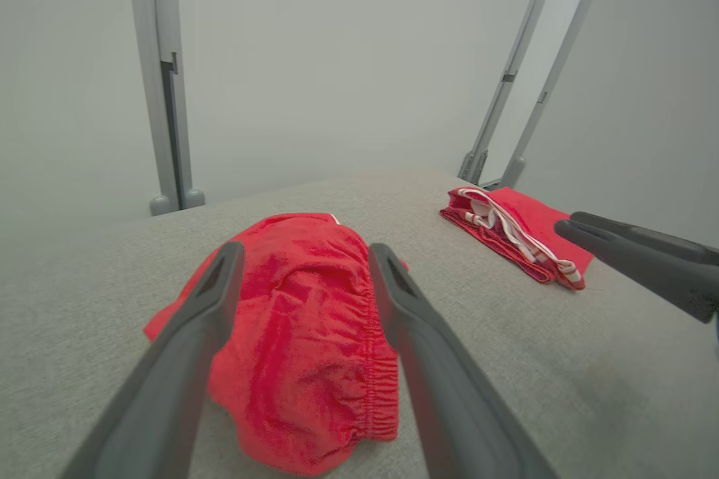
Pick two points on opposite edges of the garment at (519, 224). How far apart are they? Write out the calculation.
True size: about 16.3 cm
Endpoints: (464, 187), (584, 269)
Size in pixels = sqrt((584 - 464)^2 + (269 - 187)^2) = 145 px
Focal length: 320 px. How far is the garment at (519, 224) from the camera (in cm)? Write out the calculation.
Depth = focal length * true size / size in pixels = 320 * 16.3 / 145 = 36.0 cm
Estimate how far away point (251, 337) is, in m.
0.161
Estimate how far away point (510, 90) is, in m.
1.008
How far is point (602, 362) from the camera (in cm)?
26.6
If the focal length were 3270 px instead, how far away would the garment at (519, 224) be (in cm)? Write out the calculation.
Depth = focal length * true size / size in pixels = 3270 * 16.3 / 145 = 367.6 cm
